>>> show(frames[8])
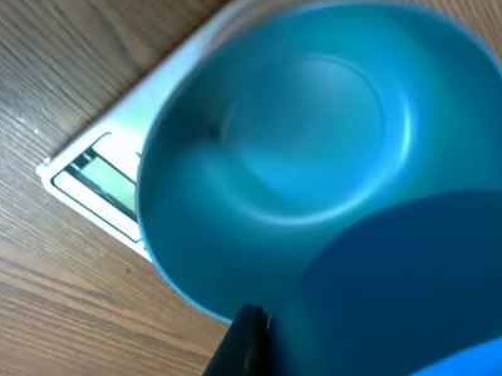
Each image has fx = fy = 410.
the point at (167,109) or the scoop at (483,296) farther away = The point at (167,109).
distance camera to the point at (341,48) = 20 cm.
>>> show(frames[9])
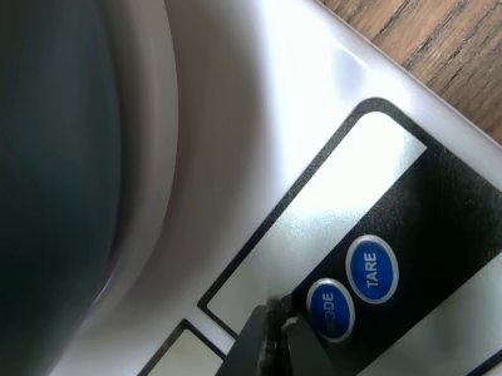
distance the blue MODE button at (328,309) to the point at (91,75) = 7 cm.
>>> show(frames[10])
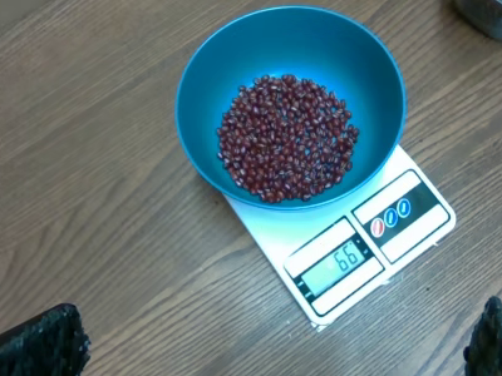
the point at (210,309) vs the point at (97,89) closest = The point at (210,309).
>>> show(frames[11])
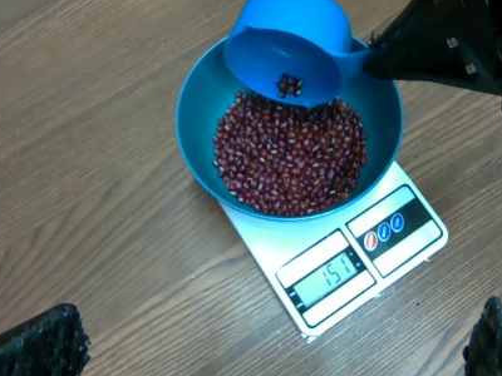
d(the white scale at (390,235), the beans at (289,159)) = 11 cm.
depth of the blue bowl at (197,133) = 33 cm.
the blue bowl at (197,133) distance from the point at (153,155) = 10 cm.
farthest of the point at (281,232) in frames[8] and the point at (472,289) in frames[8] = The point at (281,232) in frames[8].
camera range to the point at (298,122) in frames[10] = 35 cm.
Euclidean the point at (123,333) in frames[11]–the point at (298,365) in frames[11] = 15 cm.
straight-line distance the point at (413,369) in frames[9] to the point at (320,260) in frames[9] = 3 cm.
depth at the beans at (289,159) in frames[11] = 33 cm.
